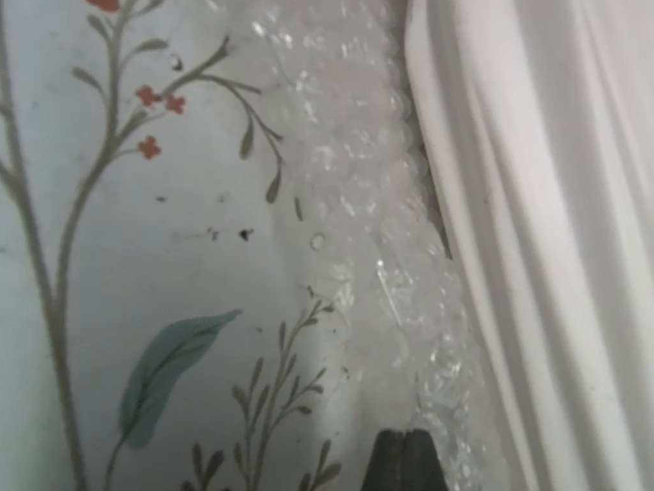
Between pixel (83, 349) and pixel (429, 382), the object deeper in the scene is pixel (429, 382).
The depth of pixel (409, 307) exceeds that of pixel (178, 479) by 4.0cm.
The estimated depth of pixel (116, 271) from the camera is 9.0cm.
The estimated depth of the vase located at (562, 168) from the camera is 8.9cm.
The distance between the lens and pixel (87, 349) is 8.7cm.
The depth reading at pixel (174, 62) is 10.1cm.
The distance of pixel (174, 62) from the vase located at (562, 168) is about 9.0cm.
